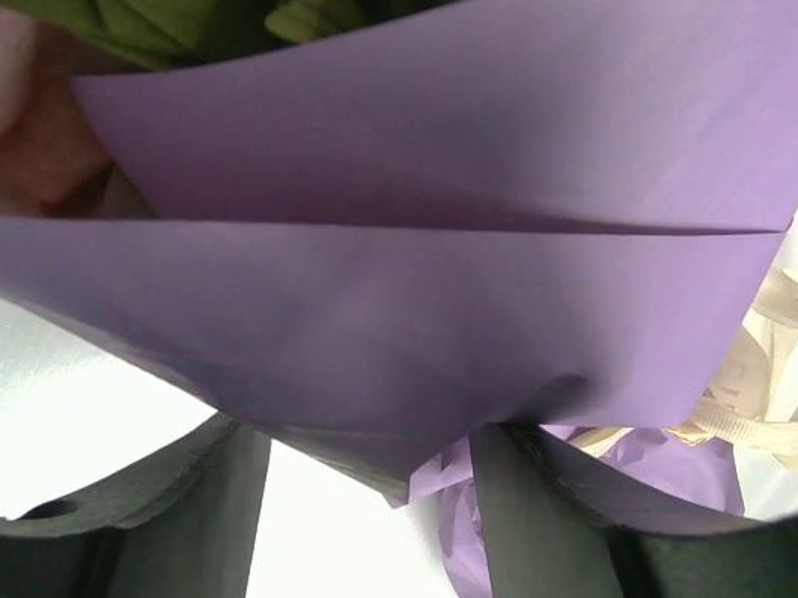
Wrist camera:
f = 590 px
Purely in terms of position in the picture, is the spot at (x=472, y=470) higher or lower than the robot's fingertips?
lower
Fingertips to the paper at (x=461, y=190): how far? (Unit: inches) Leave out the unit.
3
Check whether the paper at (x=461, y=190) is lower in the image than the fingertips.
no
